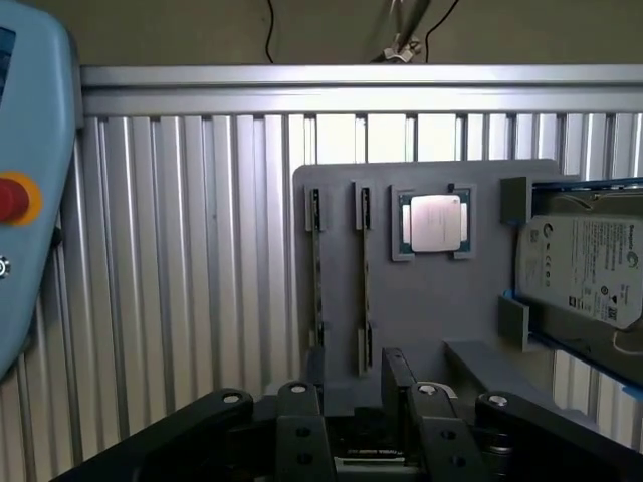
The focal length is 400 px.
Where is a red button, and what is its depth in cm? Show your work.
Position in the image: (14, 196)
Edges: (14, 181), (14, 219)
Span in pixels = 219 - 181 = 38 px
Physical span ≈ 2.5 cm
Distance = focal length · physical span / span in pixels = 400 · 2.5 / 38 = 26.3 cm
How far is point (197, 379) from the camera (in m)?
0.322
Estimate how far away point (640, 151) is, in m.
0.314
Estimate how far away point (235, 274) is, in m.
0.316
